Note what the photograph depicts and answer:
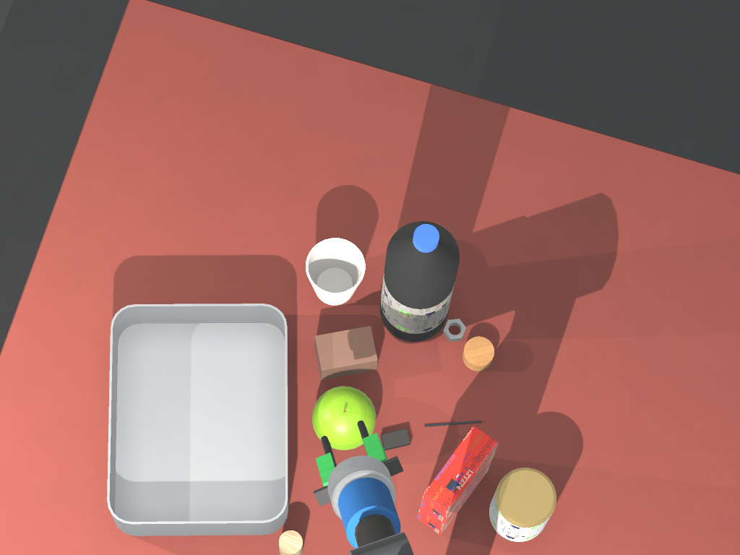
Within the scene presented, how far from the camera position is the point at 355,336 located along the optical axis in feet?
9.296

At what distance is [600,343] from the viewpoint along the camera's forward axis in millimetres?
2890

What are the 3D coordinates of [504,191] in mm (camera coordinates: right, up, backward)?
(177, 113, -2946)

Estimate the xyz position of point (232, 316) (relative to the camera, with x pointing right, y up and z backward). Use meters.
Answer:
(-0.175, -0.049, -2.849)

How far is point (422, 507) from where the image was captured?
2.739 meters

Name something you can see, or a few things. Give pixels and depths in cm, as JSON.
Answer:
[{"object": "block", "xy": [345, 353], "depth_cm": 282.7}, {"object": "box", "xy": [457, 480], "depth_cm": 266.4}]

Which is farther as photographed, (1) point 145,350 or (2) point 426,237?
(1) point 145,350

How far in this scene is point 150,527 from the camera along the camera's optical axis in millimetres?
2748

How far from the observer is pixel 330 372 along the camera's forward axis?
9.310 ft

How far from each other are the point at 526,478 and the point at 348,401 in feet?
0.796

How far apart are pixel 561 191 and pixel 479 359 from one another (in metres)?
0.262

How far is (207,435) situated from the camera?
283.8 cm

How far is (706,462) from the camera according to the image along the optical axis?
285.0cm

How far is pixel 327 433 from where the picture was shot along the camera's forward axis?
9.135 feet

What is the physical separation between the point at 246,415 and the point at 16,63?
1158mm

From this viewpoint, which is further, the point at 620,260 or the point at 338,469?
the point at 620,260

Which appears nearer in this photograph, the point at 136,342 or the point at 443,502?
the point at 443,502

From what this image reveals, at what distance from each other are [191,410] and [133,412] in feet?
0.240
